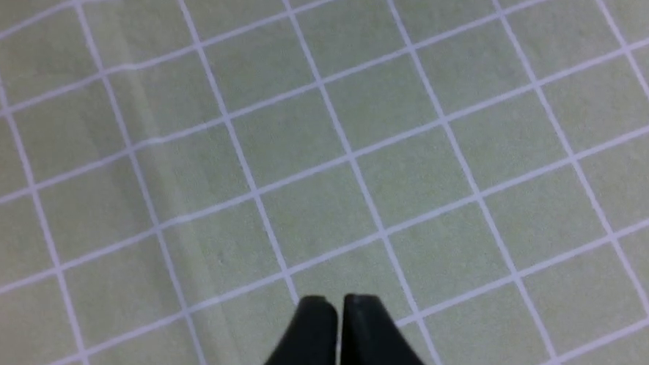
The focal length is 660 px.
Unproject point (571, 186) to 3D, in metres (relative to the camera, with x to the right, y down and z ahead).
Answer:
(0.115, 0.002, 0.309)

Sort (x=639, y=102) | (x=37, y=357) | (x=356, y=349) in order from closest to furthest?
(x=356, y=349) < (x=37, y=357) < (x=639, y=102)

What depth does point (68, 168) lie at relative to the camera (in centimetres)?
30.9

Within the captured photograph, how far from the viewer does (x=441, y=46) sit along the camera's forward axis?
32.4 centimetres

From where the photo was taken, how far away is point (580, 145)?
0.314 m

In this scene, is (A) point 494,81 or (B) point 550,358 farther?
(A) point 494,81

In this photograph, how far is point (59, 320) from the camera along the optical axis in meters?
0.294

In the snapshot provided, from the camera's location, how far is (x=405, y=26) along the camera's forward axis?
0.326 metres

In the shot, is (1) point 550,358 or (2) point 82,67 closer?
(1) point 550,358

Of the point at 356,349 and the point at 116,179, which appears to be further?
the point at 116,179

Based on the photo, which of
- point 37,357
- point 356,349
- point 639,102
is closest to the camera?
point 356,349

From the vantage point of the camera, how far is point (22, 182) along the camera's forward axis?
0.308 m

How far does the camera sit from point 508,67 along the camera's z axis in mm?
322

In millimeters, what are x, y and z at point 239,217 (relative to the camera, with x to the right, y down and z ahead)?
(-39, 16, 305)

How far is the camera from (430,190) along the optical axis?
30.8cm

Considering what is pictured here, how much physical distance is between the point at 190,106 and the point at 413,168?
0.111 metres

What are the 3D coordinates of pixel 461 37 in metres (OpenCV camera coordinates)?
(0.067, -0.072, 0.325)

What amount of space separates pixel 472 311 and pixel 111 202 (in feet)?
0.562

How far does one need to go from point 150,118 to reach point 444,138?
140 mm

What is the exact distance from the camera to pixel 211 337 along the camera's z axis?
29.3 centimetres

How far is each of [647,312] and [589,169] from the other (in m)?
0.069

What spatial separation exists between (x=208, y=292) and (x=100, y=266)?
5.1cm
